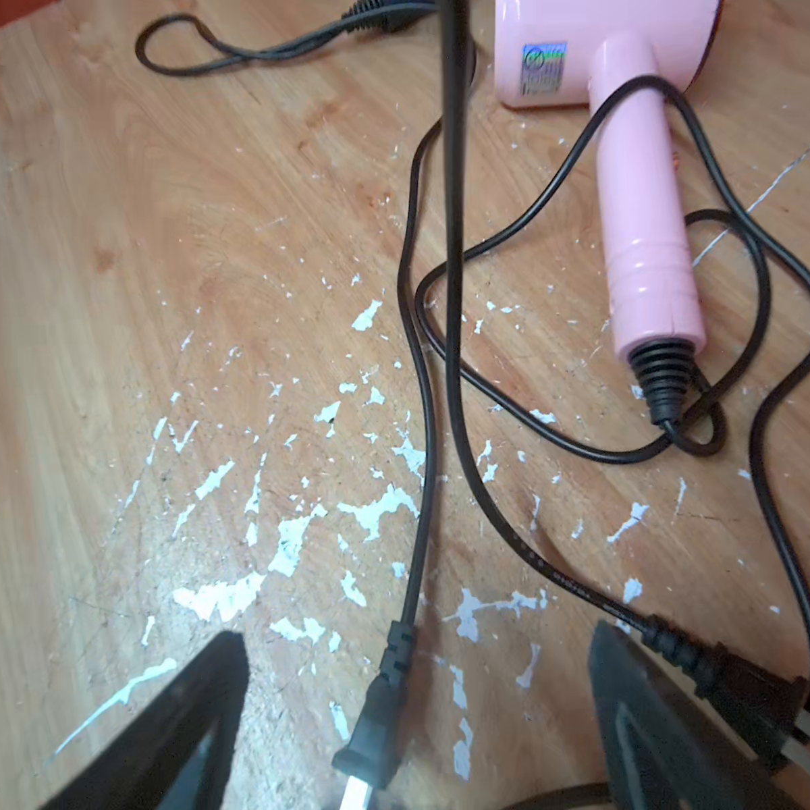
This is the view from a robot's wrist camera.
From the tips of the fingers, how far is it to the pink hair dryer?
0.279 m
